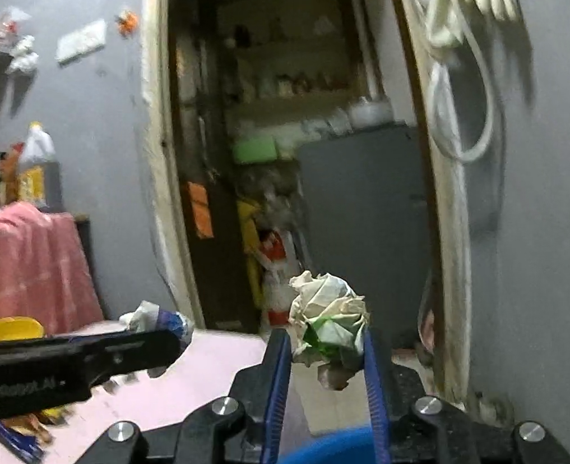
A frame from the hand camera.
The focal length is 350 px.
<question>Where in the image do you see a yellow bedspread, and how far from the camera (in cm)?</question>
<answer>Not found.</answer>
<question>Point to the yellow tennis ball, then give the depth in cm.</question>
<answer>Not found.</answer>
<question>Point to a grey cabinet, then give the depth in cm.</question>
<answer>(362, 201), 114.1cm</answer>
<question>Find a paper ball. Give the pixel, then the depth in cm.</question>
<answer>(329, 316), 11.5cm</answer>
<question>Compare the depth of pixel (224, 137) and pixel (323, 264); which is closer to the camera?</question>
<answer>pixel (323, 264)</answer>
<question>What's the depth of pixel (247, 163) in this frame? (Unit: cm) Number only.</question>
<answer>190.7</answer>
